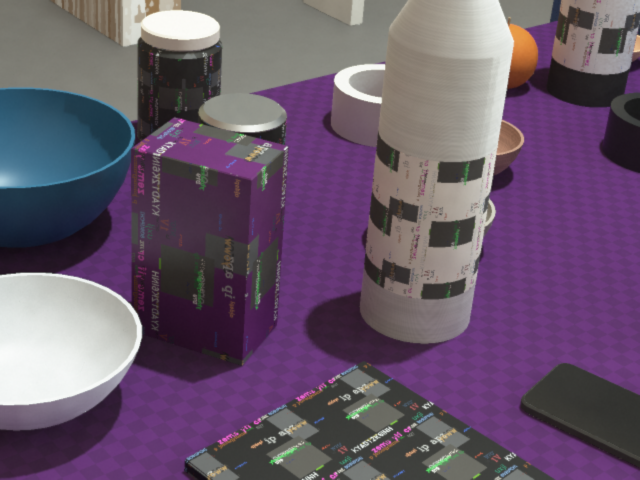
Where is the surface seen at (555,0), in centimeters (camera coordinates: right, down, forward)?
(30.9, -31.4, 161.0)

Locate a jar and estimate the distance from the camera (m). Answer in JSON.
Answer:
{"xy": [176, 67], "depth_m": 1.138}

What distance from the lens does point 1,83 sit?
3494 mm

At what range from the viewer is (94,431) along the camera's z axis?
82.2 centimetres

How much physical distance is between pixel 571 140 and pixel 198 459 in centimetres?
65.3

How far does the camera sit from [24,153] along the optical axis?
110.5 centimetres

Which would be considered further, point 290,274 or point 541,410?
point 290,274

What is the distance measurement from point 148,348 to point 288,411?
13.1 centimetres

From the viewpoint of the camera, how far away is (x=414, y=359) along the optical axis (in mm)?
922

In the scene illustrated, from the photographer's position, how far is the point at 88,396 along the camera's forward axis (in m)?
0.782

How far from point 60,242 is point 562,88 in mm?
622

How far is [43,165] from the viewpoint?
1.104 metres

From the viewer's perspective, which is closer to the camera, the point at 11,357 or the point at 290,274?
the point at 11,357

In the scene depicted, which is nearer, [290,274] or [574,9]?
[290,274]

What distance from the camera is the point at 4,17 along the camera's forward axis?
3.950 metres

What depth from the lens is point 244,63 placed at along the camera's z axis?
3.759 m

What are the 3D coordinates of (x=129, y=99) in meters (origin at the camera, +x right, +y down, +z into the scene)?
(-0.537, -0.396, 3.462)

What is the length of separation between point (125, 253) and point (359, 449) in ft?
1.024
